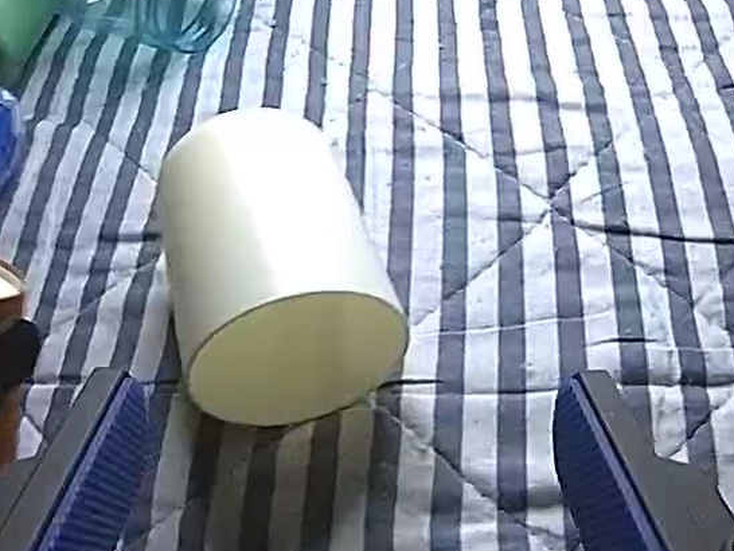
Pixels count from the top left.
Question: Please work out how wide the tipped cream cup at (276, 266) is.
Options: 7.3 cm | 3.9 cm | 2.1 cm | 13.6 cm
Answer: 7.3 cm

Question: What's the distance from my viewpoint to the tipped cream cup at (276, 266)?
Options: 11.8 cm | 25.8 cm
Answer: 25.8 cm

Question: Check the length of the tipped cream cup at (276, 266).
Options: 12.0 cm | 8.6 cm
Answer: 12.0 cm

